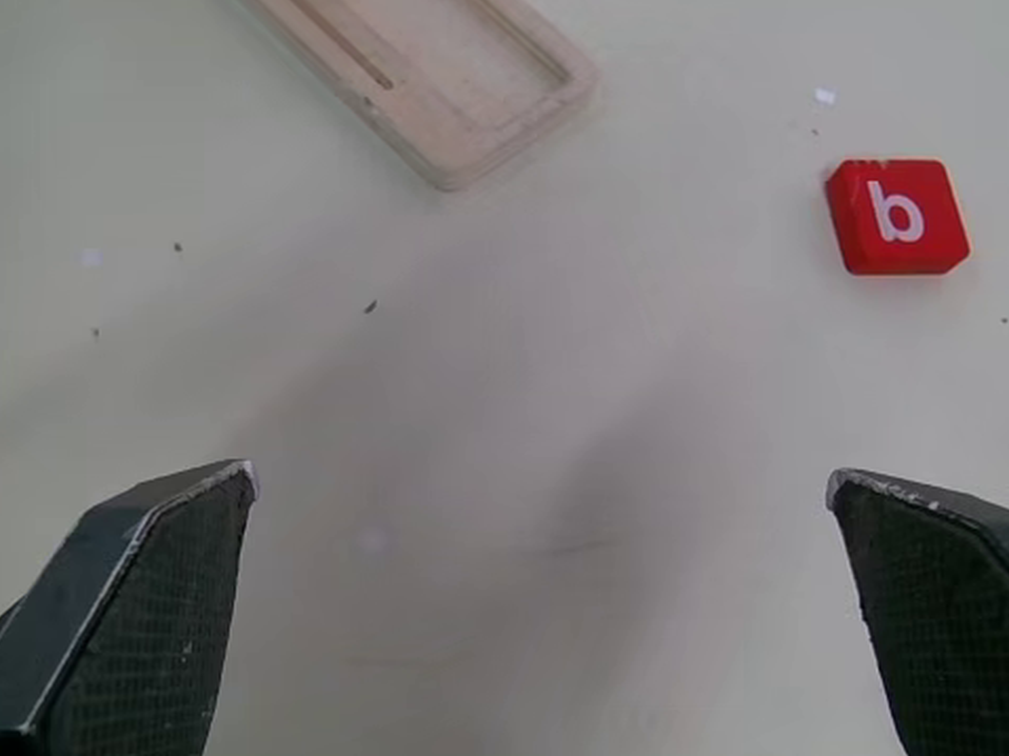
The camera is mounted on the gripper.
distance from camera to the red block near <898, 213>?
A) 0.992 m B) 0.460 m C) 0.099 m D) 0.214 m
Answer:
D)
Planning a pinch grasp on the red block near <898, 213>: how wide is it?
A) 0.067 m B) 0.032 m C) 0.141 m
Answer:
B)
